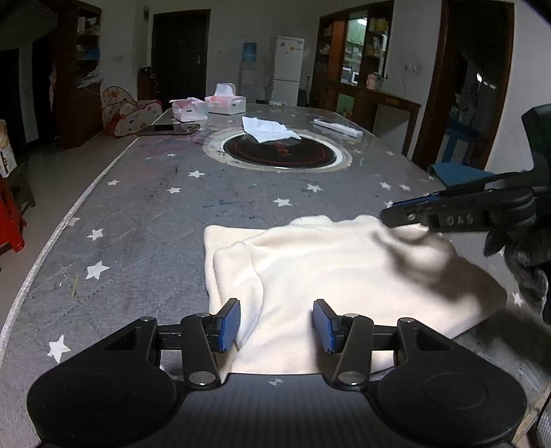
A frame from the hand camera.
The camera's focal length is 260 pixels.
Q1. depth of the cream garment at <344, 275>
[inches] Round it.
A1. 8 inches

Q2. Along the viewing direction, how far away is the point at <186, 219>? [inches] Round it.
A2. 11 inches

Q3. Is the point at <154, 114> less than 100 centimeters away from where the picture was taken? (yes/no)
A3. no

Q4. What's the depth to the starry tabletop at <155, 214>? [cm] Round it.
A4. 28 centimeters

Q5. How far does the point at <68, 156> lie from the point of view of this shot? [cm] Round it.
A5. 225 centimeters

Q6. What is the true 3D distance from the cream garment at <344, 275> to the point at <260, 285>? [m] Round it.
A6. 0.07 meters

